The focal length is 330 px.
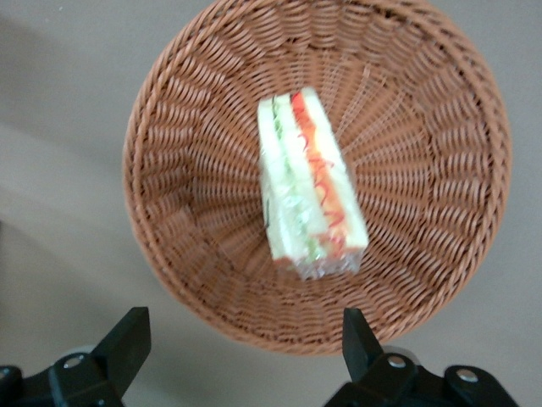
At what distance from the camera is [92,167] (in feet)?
1.04

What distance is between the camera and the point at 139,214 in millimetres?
261

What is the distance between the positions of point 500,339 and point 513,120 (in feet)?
0.69

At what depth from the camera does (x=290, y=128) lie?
23.6 cm

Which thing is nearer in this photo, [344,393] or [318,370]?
[344,393]

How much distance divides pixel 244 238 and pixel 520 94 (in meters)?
0.27

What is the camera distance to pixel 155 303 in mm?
342

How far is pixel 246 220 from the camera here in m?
0.30

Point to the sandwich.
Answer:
(309, 186)

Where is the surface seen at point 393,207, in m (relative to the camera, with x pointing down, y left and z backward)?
(-0.001, -0.106, -0.290)

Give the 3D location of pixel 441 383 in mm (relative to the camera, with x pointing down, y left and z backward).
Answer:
(54, -52, -100)

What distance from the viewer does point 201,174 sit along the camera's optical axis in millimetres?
296

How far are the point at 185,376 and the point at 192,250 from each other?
6.32 inches

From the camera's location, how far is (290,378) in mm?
348

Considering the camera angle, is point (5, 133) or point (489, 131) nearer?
point (489, 131)

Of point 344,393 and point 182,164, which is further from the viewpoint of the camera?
point 182,164

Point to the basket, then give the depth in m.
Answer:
(185,169), 0.297 m

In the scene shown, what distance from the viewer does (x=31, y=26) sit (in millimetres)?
293

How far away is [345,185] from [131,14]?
243 millimetres
